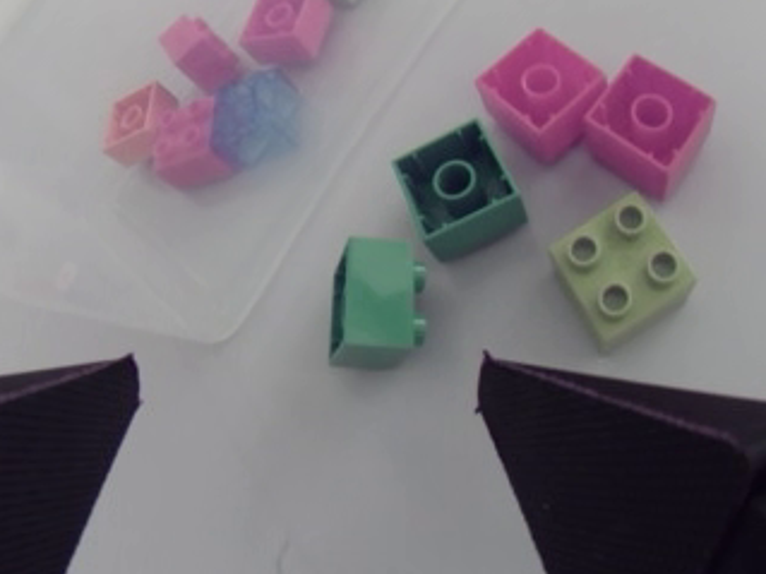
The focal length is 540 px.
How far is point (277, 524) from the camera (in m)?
0.16
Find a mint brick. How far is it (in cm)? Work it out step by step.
Position in the image: (380, 301)
Edges: (332, 300), (416, 306)
Size in pixels = √((416 − 332)² + (306 − 300)²) = 84 px
Actual size ≈ 2.3 cm
Distance from the camera = focal length × actual size / size in pixels = 540 × 2.3 / 84 = 14.8 cm
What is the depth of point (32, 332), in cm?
27.0
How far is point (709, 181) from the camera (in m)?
0.14
